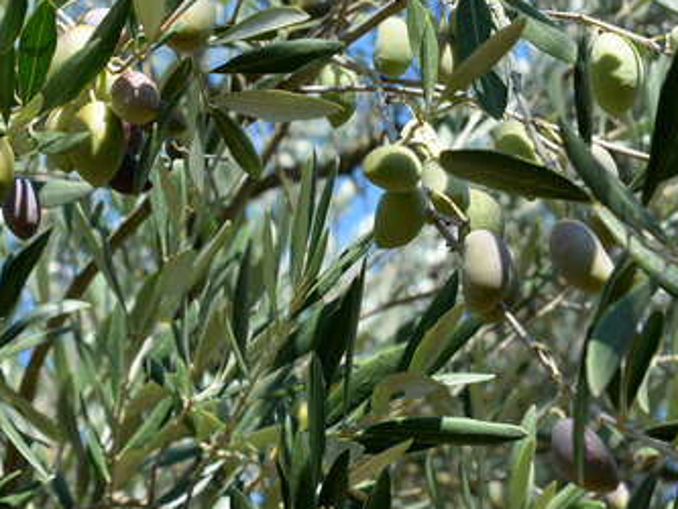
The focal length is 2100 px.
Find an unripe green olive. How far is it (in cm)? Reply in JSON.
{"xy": [487, 273], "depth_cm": 57.8}
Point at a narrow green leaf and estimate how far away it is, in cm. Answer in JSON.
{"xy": [670, 115], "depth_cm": 54.8}
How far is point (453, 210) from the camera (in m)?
0.63
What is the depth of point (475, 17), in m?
0.62
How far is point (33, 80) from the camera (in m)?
0.58
